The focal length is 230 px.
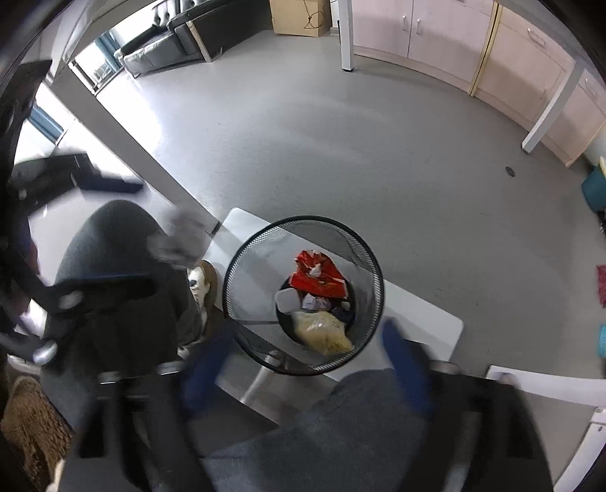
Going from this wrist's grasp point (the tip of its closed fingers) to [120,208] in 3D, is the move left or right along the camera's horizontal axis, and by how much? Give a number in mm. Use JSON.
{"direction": "left", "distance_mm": 187}

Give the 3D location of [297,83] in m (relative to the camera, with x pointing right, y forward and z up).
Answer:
(-0.043, 0.938, 0.913)

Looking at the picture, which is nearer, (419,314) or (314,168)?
(419,314)

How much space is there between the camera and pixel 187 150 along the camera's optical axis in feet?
2.944

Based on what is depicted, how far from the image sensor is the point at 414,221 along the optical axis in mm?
664

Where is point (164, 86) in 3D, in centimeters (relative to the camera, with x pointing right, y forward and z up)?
(-117.3, 124.0, 144.9)

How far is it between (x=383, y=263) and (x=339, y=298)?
0.591 ft

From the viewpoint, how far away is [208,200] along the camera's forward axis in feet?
2.570

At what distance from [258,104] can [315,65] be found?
0.469 meters

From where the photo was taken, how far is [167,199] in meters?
0.491

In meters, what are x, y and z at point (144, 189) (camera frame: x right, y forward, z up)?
(-0.120, 0.137, 0.053)

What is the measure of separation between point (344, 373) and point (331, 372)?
0.113 feet

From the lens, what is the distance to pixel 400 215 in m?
0.674

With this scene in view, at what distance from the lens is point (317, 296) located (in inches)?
22.08

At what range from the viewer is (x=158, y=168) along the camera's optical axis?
0.416 metres

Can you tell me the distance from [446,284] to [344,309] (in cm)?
32.6

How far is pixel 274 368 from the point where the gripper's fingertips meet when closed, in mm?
241

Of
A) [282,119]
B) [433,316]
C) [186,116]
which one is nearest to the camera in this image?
[433,316]

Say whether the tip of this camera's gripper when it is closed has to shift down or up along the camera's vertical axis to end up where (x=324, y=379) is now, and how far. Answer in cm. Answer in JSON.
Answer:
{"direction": "down", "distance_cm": 28.2}

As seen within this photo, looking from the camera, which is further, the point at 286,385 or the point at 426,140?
the point at 426,140

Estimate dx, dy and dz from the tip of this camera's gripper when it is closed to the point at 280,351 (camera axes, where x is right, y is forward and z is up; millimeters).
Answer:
(-69, 462, -208)

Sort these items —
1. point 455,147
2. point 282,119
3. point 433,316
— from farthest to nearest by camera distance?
point 282,119, point 455,147, point 433,316

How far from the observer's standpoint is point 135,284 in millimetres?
87

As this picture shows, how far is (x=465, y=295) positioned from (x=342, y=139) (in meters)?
0.692

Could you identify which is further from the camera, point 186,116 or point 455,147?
point 186,116

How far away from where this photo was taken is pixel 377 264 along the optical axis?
0.335m

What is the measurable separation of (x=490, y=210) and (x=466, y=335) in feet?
1.520
